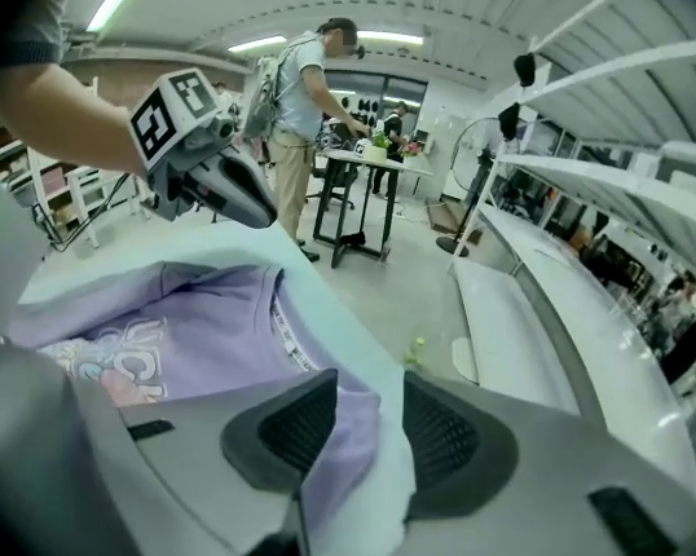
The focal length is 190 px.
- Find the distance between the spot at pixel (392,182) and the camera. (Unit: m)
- 1.213 m.
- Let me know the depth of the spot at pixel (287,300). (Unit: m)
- 0.218 m.
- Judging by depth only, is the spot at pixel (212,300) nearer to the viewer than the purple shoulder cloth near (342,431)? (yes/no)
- No.
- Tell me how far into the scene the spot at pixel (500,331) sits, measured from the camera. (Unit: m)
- 0.844 m.
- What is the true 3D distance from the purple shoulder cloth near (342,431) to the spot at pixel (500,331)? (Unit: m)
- 1.102 m.
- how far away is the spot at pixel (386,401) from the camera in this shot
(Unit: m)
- 0.144 m.
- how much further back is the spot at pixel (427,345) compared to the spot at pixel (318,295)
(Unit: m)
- 0.731 m.
